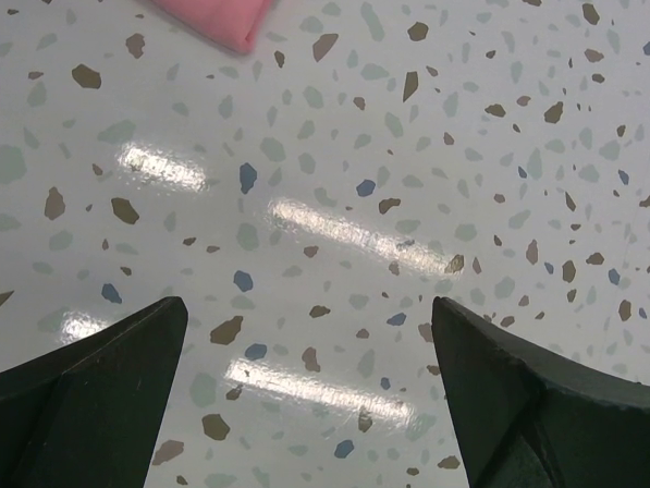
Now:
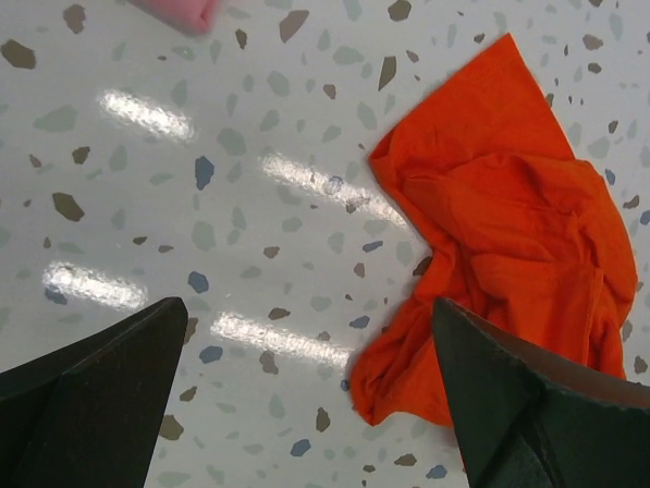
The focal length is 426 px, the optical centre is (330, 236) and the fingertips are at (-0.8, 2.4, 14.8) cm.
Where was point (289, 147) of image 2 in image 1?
[324, 153]
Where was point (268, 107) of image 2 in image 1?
[304, 118]
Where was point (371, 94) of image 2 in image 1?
[397, 105]
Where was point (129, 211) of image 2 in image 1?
[179, 214]
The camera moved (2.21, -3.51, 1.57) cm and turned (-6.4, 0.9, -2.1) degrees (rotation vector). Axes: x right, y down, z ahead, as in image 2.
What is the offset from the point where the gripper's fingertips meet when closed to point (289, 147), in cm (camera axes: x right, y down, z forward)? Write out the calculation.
Same point in image 1: (324, 153)
Lens distortion: small
Corrected for the turn = (324, 153) rotated by (6.4, -0.9, 2.1) degrees = (321, 102)
Disparity in y = 102 - 147 = -45 px
Pixels from centre = 102 - 236 = -134 px
Depth = (focal length * move down - pixels from centre * move ahead) / disparity = (426 * (-3.51) - (-134) * 1.57) / (-45) = (-1495.26 - (-210.38)) / (-45) = -1284.88 / (-45) = 28.6 cm
Right of the camera = (x - centre x) * depth / focal length = (289 - 330) * 28.6 / 426 = -2.8 cm
Down from the camera = (y - centre y) * depth / focal length = (147 - 236) * 28.6 / 426 = -6.0 cm
From the fingertips = (right, down, depth) - fingertips = (-2.8, -6.0, 28.6) - (-0.8, 2.4, 14.8) = (-2.0, -8.4, 13.8) cm
Between the fingers? no
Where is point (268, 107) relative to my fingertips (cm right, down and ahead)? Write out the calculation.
Same point in image 1: (304, 118)
Lens distortion: small
Corrected for the turn = (304, 118) rotated by (6.4, -0.9, 2.1) degrees = (302, 64)
Disparity in y = 64 - 107 = -43 px
Pixels from centre = 64 - 236 = -172 px
Depth = (focal length * move down - pixels from centre * move ahead) / disparity = (426 * (-3.51) - (-172) * 1.57) / (-43) = (-1495.26 - (-270.04)) / (-43) = -1225.22 / (-43) = 28.5 cm
Right of the camera = (x - centre x) * depth / focal length = (268 - 330) * 28.5 / 426 = -4.1 cm
Down from the camera = (y - centre y) * depth / focal length = (107 - 236) * 28.5 / 426 = -8.6 cm
From the fingertips = (right, down, depth) - fingertips = (-4.1, -8.6, 28.5) - (-0.8, 2.4, 14.8) = (-3.3, -11.0, 13.7) cm
Between the fingers? no
